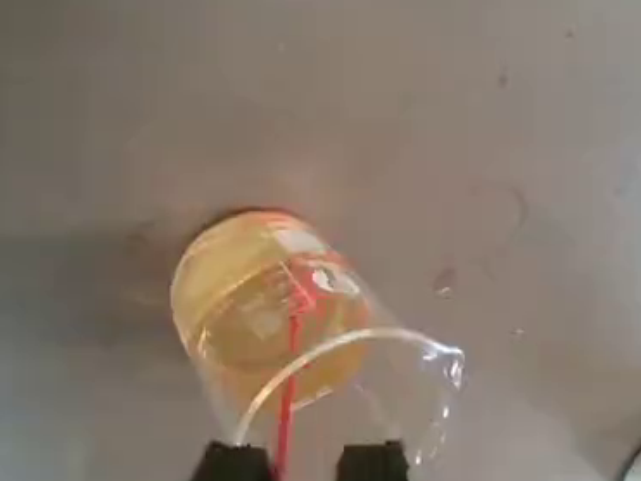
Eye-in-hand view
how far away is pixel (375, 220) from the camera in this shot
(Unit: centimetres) It's 29.1 cm away.
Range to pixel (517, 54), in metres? About 0.281 m from the camera.
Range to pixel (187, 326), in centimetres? Close to 24.8 cm.
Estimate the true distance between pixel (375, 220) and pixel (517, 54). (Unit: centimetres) Around 9.2 cm, point to point.
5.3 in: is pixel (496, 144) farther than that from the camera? Yes.
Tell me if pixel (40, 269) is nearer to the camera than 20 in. Yes.
